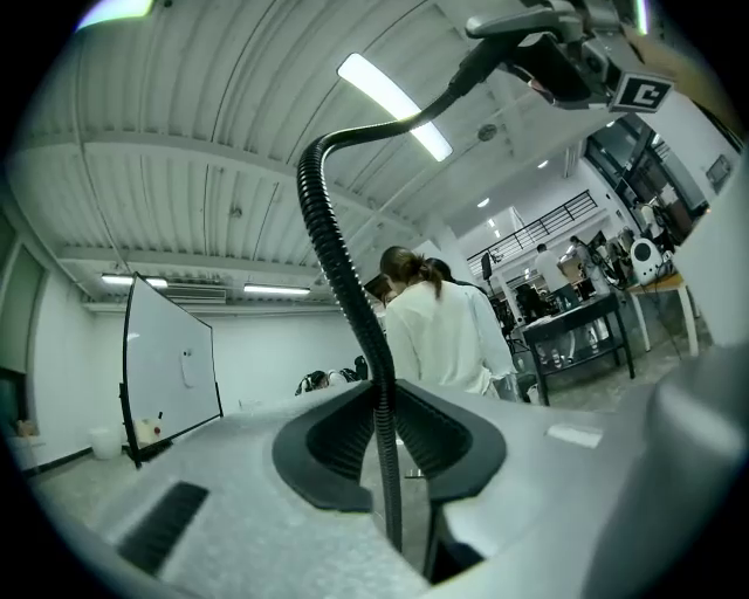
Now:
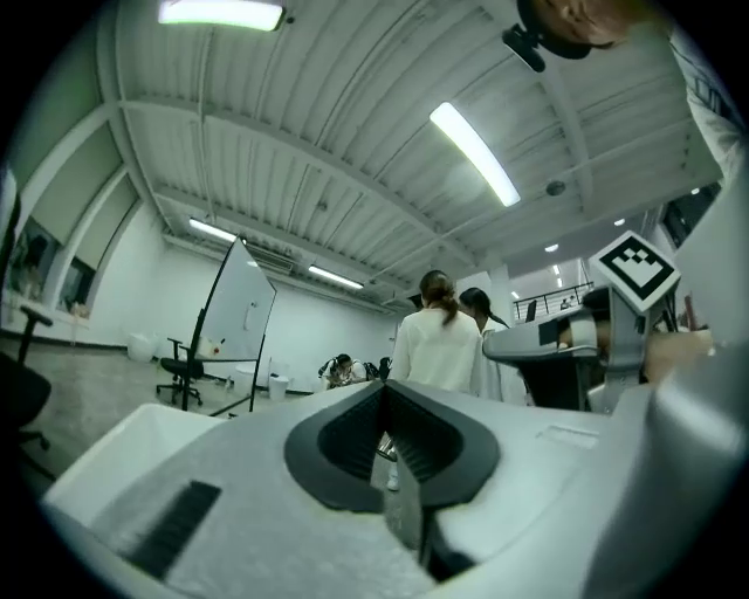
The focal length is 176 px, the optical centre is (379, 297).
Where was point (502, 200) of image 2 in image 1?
[434, 155]
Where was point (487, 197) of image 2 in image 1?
[418, 155]
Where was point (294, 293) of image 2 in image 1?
[238, 322]
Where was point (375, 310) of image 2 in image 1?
[332, 312]
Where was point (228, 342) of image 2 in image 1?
[169, 412]
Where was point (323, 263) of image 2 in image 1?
[258, 279]
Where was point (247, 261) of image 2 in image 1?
[159, 304]
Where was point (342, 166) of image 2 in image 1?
[247, 158]
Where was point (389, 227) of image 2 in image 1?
hidden
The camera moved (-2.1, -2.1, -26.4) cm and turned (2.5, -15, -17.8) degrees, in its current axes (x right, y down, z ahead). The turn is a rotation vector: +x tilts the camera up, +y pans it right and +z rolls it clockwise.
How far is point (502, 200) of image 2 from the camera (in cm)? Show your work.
In image 1: (434, 155)
Lens distortion: too large to triangulate
Estimated depth ≈ 138.7 cm
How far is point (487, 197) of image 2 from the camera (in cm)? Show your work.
In image 1: (418, 155)
Lens distortion: too large to triangulate
Estimated depth ≈ 174.1 cm
